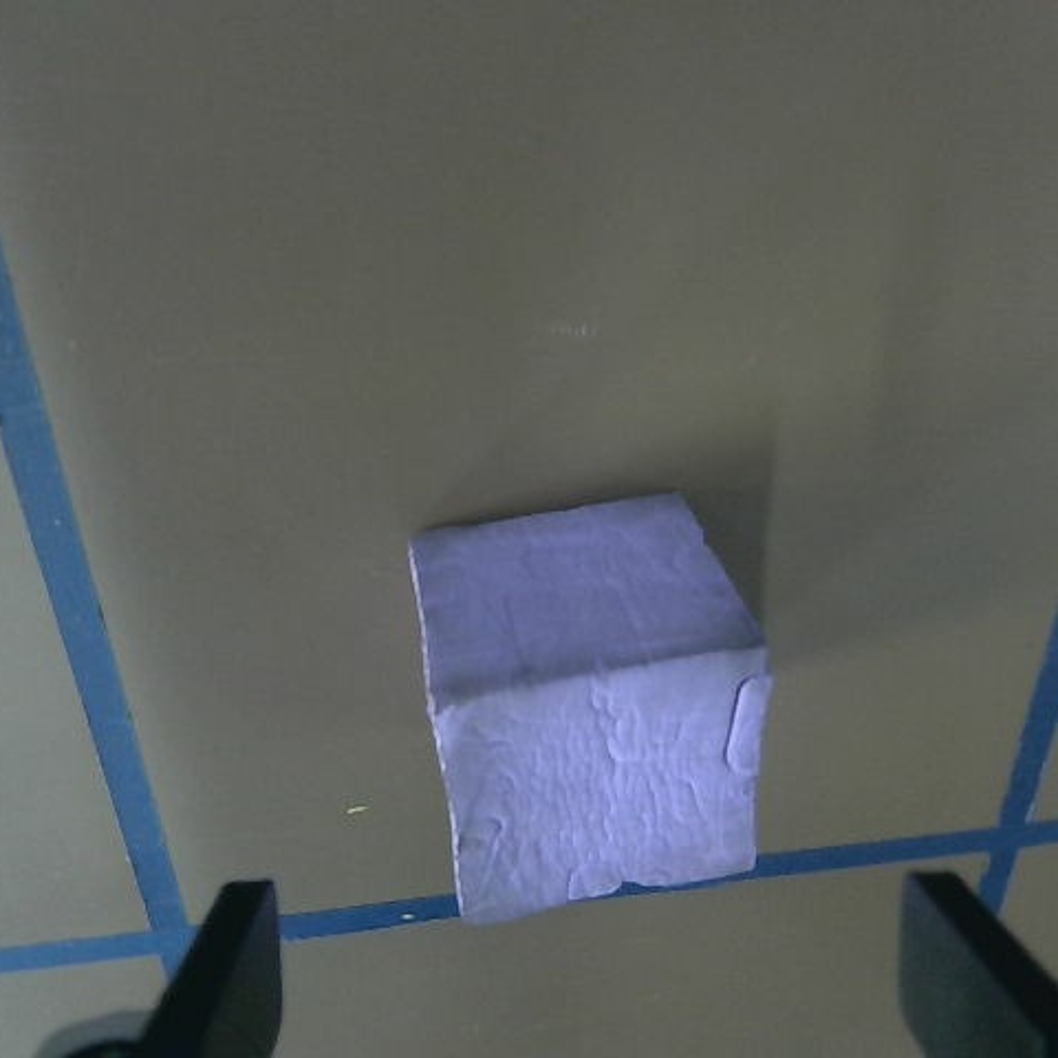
Measured across, the purple block comes to 2 in.
Measured from the camera, the purple block is 7 in away.
